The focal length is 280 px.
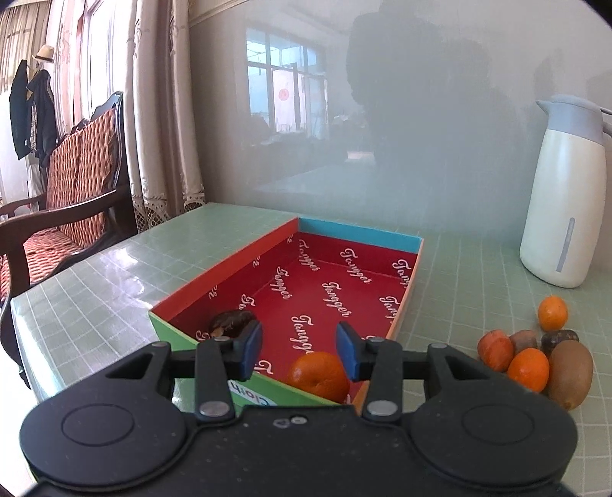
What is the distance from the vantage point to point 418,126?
408mm

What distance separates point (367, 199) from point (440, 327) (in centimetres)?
32.3

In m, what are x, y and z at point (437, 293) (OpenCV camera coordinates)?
(0.156, 0.038, 0.292)

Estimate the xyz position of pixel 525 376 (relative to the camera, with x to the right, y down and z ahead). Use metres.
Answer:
(0.164, 0.085, 0.144)

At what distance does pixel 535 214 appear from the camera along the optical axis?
285 mm

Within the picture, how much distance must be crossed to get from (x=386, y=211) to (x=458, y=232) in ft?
0.450

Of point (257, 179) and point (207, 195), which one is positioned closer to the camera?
point (257, 179)

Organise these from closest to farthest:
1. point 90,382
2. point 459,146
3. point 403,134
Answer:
point 90,382 < point 459,146 < point 403,134

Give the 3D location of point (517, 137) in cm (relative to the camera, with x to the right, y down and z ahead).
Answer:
(34.8, -19.5, 32.1)

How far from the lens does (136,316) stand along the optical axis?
272 millimetres

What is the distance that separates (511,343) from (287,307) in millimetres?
214

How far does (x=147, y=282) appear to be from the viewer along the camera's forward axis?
333 mm

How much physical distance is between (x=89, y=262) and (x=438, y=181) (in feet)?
2.005

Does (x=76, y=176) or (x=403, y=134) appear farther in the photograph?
(x=76, y=176)

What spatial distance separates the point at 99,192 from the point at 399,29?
90.0cm

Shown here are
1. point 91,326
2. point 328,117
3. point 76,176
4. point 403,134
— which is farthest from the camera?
point 76,176

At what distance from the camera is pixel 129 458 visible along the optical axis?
3.5 centimetres

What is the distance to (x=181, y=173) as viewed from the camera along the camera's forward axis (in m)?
0.648

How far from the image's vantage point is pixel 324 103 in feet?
1.559

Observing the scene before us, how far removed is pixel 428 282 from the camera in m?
0.312

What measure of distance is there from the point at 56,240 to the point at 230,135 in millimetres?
1092

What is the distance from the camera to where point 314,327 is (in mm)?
253

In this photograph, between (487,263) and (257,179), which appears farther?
(257,179)
